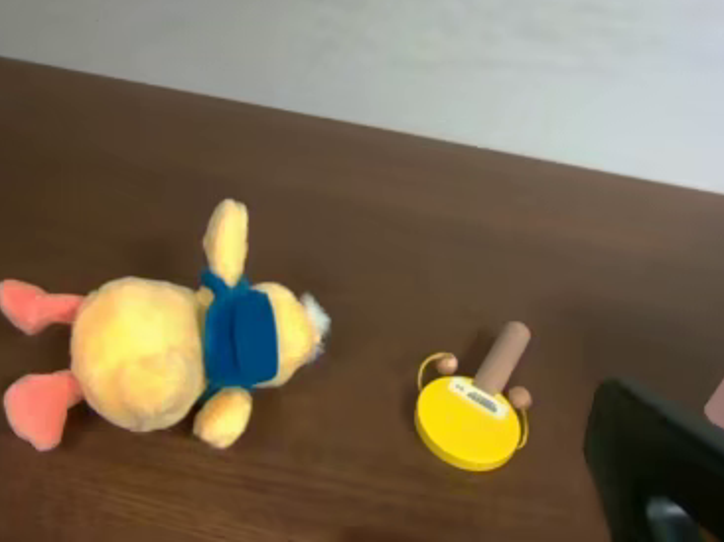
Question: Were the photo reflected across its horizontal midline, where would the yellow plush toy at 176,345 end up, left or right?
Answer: Left

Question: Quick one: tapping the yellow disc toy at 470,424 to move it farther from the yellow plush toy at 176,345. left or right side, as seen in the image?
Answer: Left

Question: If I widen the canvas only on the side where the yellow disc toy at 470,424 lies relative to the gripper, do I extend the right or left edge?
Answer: Right

